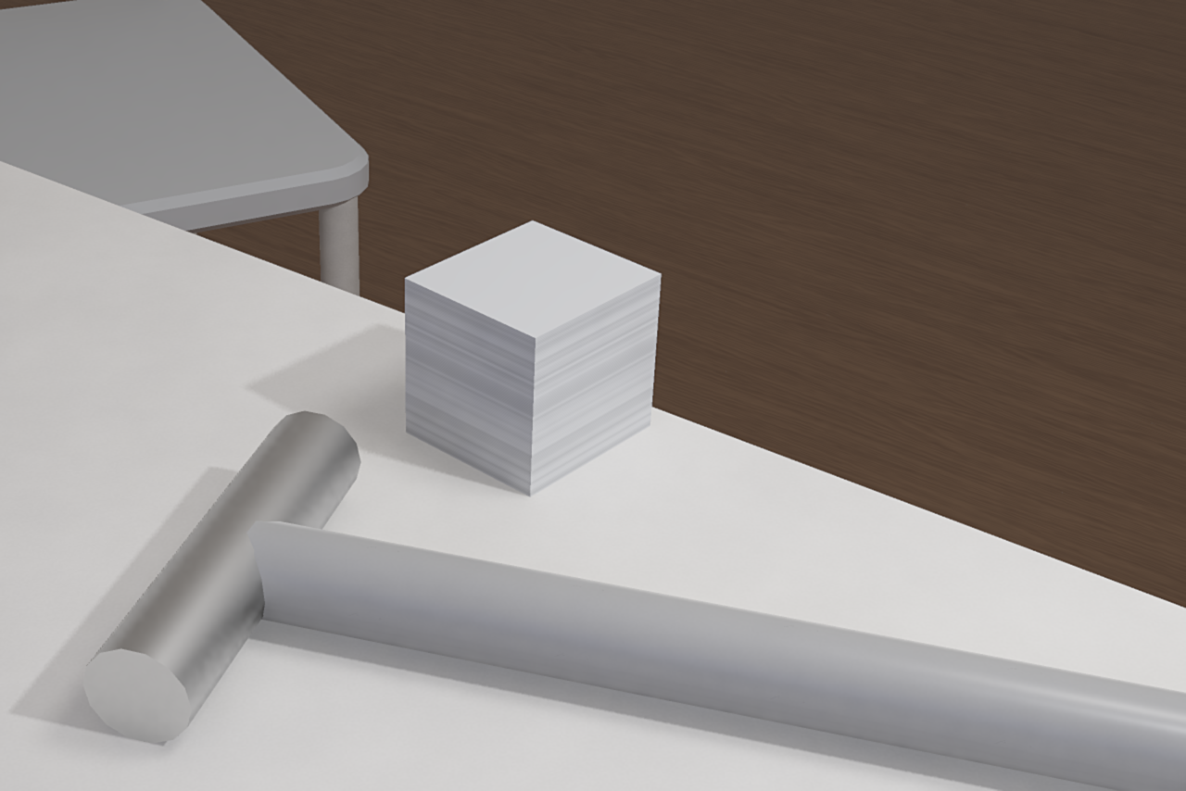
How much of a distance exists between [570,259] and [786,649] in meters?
0.16

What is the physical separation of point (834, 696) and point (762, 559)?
0.08 meters

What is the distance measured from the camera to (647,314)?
55.0 cm

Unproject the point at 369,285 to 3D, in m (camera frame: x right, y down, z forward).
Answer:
(-0.256, -0.126, 2.175)

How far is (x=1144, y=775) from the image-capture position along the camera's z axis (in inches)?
16.84

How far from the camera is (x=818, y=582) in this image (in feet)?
1.67

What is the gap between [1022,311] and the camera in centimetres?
219.2

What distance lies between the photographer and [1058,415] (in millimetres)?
1992

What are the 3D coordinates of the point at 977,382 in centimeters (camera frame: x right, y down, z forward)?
(41.4, -1.4, 204.6)

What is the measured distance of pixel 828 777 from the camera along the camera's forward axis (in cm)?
44.2

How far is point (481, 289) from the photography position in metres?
0.53

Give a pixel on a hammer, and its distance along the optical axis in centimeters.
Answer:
(591, 638), 45.1 centimeters

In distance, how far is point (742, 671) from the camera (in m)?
0.44

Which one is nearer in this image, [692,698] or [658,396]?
[692,698]

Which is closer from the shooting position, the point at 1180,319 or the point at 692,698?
the point at 692,698

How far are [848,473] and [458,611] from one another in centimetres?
144.7

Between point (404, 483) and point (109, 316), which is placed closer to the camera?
point (404, 483)
